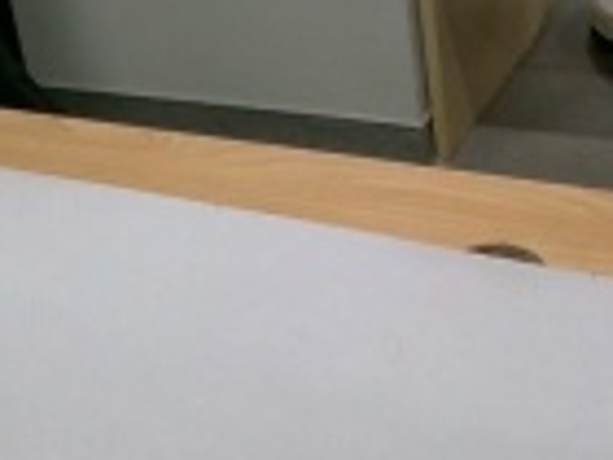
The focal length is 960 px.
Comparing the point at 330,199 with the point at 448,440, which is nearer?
the point at 448,440

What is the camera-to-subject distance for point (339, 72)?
5.515 ft

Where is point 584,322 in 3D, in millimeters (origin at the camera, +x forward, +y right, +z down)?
(386, 113, 38)

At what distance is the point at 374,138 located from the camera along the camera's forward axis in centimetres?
171.6

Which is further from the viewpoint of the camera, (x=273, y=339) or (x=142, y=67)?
(x=142, y=67)

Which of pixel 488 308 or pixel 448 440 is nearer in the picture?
pixel 448 440

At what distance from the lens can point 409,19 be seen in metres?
1.562

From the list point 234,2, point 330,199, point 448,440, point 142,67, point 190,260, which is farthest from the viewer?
point 142,67

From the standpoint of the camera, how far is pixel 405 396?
368 mm

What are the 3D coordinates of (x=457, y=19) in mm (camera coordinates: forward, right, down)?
(1628, 258, -357)

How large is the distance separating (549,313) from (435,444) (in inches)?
3.38

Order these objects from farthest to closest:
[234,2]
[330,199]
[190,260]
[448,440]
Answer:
[234,2], [330,199], [190,260], [448,440]

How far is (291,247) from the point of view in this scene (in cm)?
46.5

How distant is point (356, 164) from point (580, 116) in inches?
50.22

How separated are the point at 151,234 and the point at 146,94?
1.469 meters

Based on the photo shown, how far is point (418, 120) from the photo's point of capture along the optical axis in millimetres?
1665

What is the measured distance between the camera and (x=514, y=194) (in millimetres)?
509

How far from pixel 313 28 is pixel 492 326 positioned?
1321 millimetres

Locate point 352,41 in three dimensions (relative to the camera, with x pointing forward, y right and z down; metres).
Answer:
(1.633, 0.079, -0.320)

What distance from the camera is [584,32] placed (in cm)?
202.0

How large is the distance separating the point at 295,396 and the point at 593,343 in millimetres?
120

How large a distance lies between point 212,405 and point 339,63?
1344 millimetres

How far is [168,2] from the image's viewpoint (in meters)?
1.763
